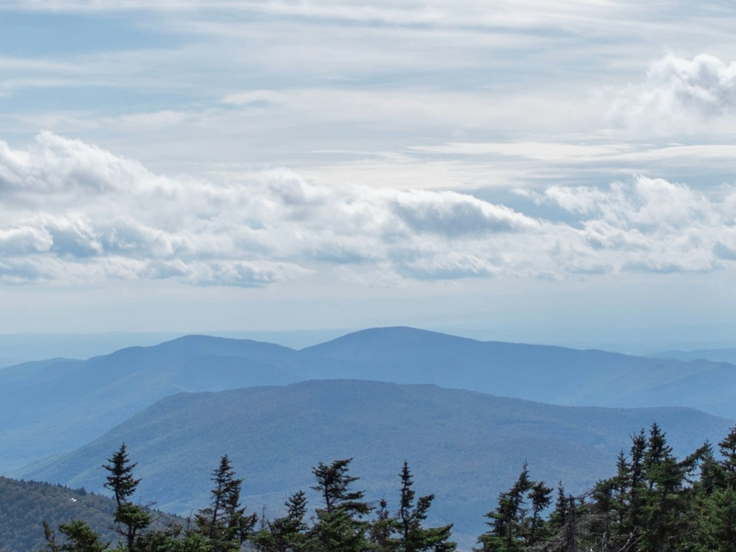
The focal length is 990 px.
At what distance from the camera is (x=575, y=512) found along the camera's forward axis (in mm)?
50110

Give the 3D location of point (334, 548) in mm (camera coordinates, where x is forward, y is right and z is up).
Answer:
(47915, -1617, -13532)

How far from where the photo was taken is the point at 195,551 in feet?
139

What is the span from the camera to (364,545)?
49039 millimetres

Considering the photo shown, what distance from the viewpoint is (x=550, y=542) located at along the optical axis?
52.0 meters

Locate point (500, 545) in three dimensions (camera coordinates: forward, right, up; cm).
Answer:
(5119, 705, -1435)

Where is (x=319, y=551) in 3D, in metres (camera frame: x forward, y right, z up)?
(48.11, -2.39, -13.73)

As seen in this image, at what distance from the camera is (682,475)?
55.5m

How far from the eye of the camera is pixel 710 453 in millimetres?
62879

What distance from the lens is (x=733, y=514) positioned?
132 ft

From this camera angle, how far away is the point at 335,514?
161ft

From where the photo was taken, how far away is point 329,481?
52008 mm
